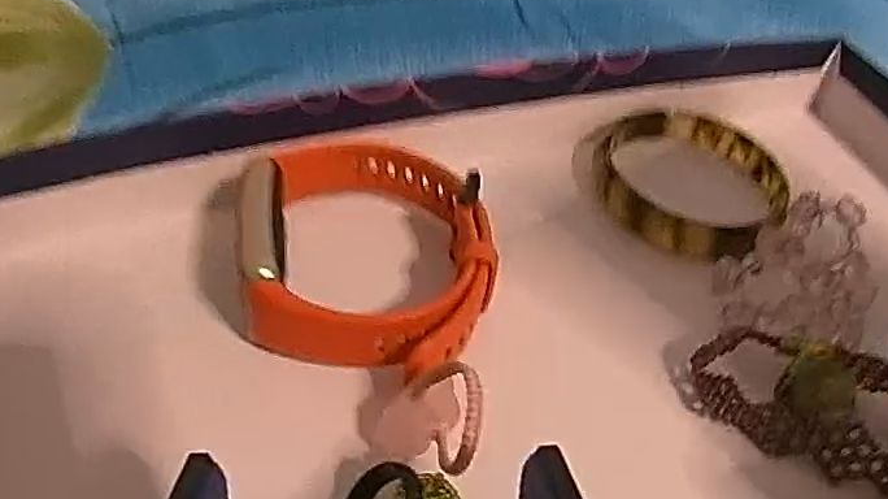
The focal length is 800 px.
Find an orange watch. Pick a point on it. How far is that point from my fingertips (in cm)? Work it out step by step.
Where the fingertips would meet: at (368, 475), depth ≈ 13.1 cm
Orange watch: at (425, 335), depth ≈ 16.9 cm
Forward = object depth − fingertip depth = 16.9 − 13.1 = 3.8 cm
Right of the fingertips ≈ 1.2 cm
Down from the fingertips ≈ -2.0 cm
Total distance = √(forward² + right² + down²) = √(3.8² + 1.2² + (-2.0)²) = 4.5 cm
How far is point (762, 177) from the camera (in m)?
0.228
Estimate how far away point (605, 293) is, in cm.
19.8
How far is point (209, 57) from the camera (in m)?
0.276
